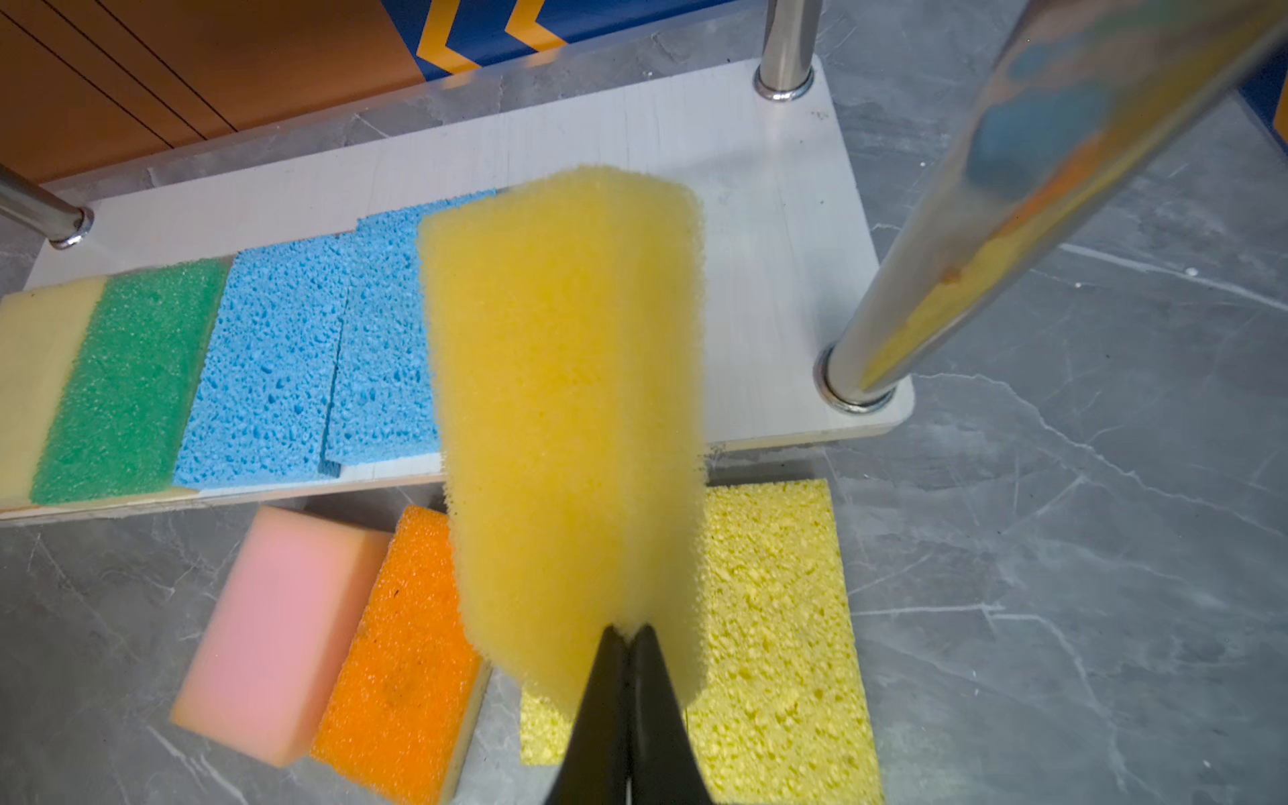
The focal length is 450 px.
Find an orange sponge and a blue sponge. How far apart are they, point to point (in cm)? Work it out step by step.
Orange sponge: pixel (404, 702), depth ~ 21.3 cm
Blue sponge: pixel (257, 423), depth ~ 20.9 cm
Difference across the image ~ 14.0 cm
Depth difference = 21.3 - 20.9 = 0.4 cm
Distance = sqrt(difference across the image**2 + depth difference**2) = sqrt(14.0**2 + 0.4**2) = 14.0 cm
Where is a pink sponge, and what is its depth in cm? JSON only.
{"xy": [288, 610], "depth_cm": 22.7}
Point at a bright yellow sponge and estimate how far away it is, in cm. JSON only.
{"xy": [561, 266], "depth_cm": 8.8}
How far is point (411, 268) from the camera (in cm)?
22.1
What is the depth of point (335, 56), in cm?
39.5
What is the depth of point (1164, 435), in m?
0.215
